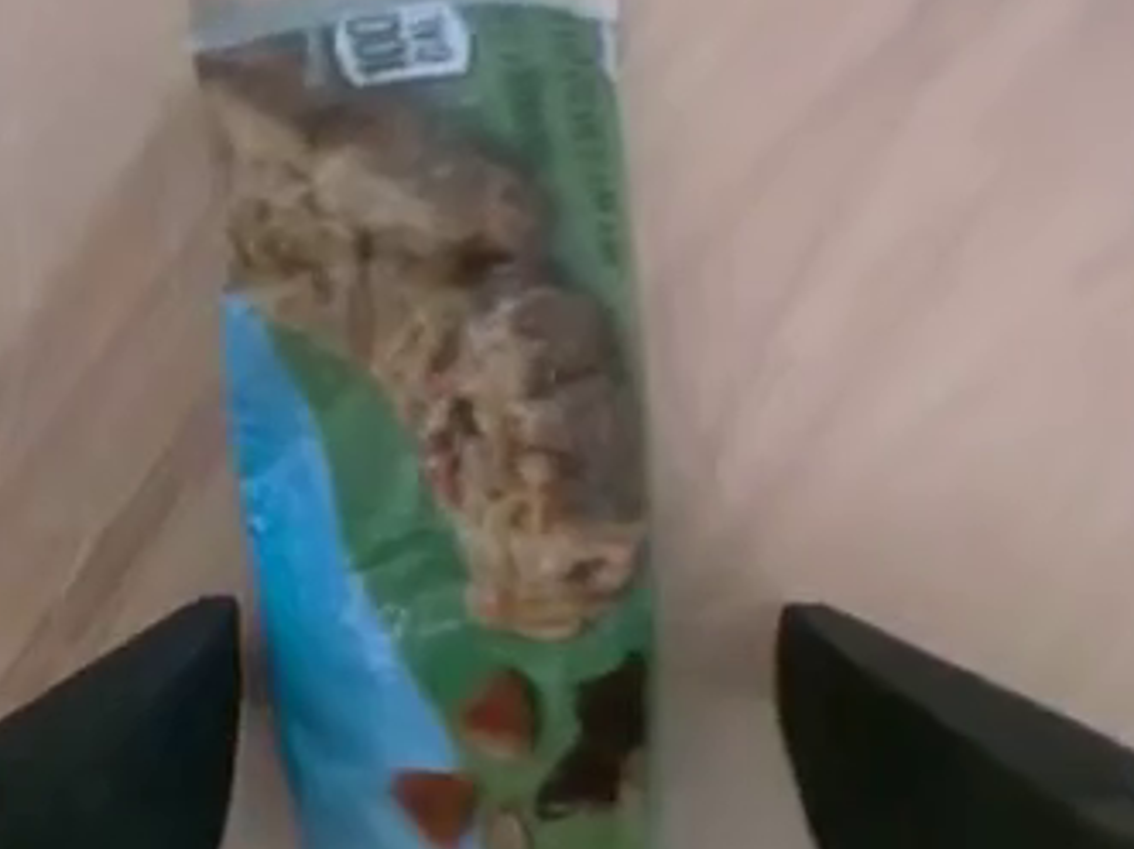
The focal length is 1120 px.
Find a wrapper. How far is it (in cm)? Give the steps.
Position in the image: (405, 25)
Endpoints: (247, 517), (644, 493)
Size in pixels = sqrt((644 - 247)^2 + (517 - 493)^2) = 398 px
Physical size ≈ 3.4 cm
Distance from the camera = focal length * physical size / size in pixels = 1120 * 3.4 / 398 = 9.6 cm
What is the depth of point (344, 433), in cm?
9.3
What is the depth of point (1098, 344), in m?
0.106
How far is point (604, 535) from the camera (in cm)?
9.4
